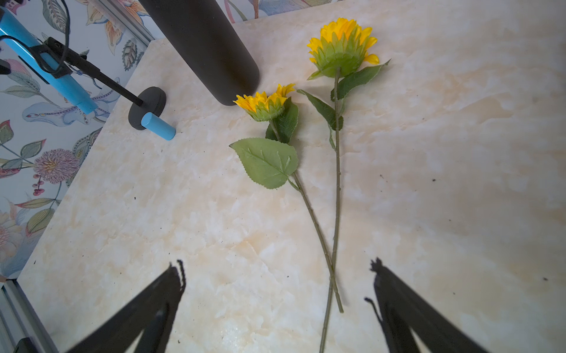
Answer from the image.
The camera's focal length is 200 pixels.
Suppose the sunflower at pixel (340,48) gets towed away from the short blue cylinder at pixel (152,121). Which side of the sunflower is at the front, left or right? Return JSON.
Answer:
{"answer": "right"}
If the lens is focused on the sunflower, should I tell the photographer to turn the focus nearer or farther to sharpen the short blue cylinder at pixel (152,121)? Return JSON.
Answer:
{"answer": "farther"}
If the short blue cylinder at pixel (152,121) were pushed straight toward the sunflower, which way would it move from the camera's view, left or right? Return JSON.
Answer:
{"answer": "right"}
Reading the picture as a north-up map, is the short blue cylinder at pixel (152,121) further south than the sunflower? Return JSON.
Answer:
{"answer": "yes"}
